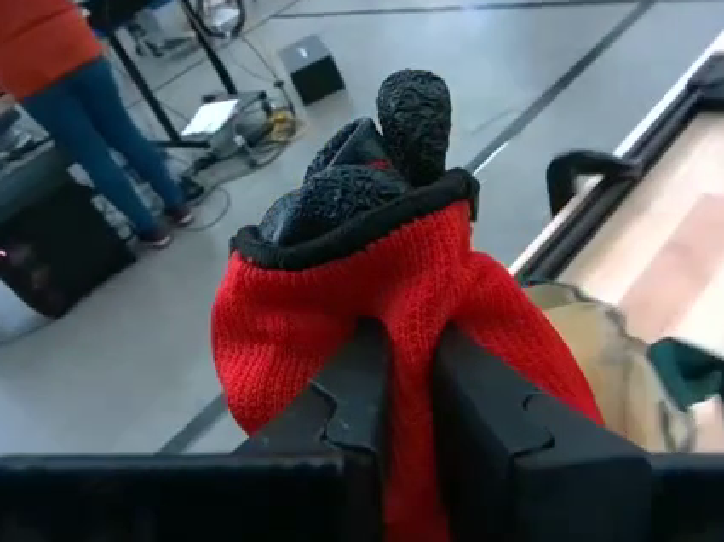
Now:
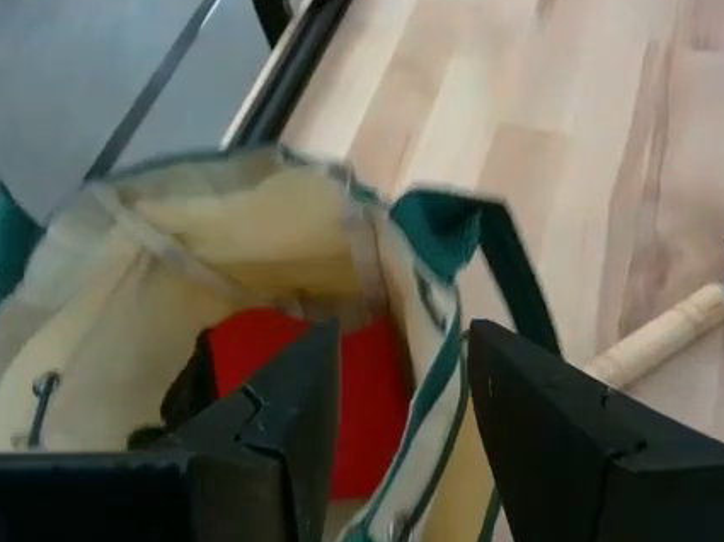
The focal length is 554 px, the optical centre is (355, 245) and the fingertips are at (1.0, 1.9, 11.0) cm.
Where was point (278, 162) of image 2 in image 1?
[568, 297]
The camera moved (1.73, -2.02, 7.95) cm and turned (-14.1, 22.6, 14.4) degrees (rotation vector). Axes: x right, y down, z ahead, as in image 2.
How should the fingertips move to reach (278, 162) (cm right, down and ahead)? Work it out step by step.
Same point in image 1: (568, 297)
Lens distortion: small
Without the rotation = (568, 297) rotated by (14.1, -22.6, -14.4) degrees = (331, 135)
Shift in x = 331 - 278 = 53 px
Pixels from centre = 331 - 355 = -24 px
Depth = (focal length * move right - pixels from centre * move ahead) / shift = (554 * 1.73 - (-24) * 7.95) / 53 = (958.42 - (-190.8)) / 53 = 1149.22 / 53 = 21.7 cm
Right of the camera = (x - centre x) * depth / focal length = (278 - 355) * 21.7 / 554 = -3.0 cm
Down from the camera = (y - centre y) * depth / focal length = (162 - 245) * 21.7 / 554 = -3.3 cm
Offset = (right, down, depth) - fingertips = (-3.0, -3.3, 21.7) - (1.0, 1.9, 11.0) = (-4.0, -5.2, 10.7) cm
Is that point where the fingertips would close? no
